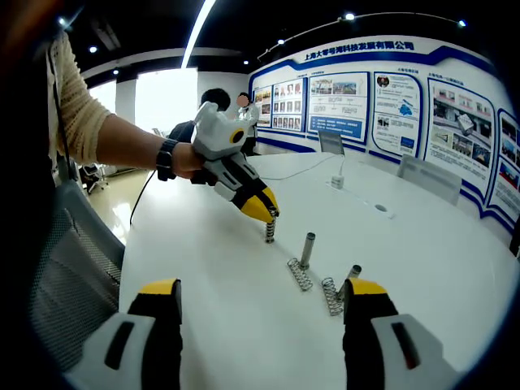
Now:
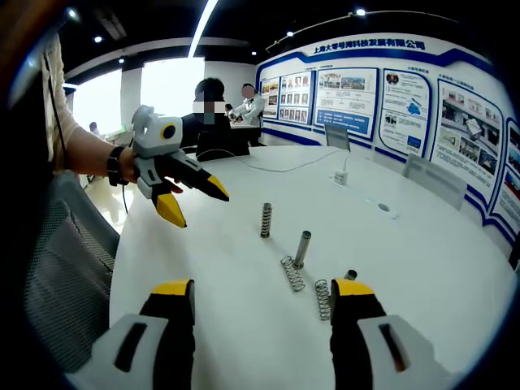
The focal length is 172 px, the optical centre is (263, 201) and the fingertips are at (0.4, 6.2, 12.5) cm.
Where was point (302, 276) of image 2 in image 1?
[309, 276]
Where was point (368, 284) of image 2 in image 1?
[378, 283]
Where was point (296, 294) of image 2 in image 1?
[303, 293]
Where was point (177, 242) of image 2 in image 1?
[184, 250]
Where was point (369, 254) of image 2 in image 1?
[370, 252]
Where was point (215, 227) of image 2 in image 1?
[221, 234]
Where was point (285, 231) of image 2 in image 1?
[289, 235]
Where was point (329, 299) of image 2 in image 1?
[337, 296]
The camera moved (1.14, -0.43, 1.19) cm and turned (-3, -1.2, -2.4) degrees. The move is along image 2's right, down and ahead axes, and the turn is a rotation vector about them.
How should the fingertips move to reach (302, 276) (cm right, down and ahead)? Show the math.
Match in image 1: (309, 276)
Lens distortion: small
Corrected for the turn = (309, 276) rotated by (3, 1.2, 2.4) degrees = (309, 268)
Shift in y = 268 - 276 = -8 px, too small to triangulate
Estimated depth ~ 20.5 cm
Right of the camera ~ 5.1 cm
Down from the camera ~ 9.8 cm
Offset = (right, down, depth) - fingertips = (5.1, 9.8, 20.5) - (0.4, 6.2, 12.5) = (4.7, 3.6, 8.0) cm
Between the fingers? no
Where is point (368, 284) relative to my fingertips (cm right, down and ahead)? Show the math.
Match in image 1: (378, 283)
Lens distortion: too large to triangulate
Estimated depth ~ 18.5 cm
Right of the camera ~ 14.6 cm
Down from the camera ~ 11.6 cm
Offset = (right, down, depth) - fingertips = (14.6, 11.6, 18.5) - (0.4, 6.2, 12.5) = (14.2, 5.4, 6.0) cm
Between the fingers? no
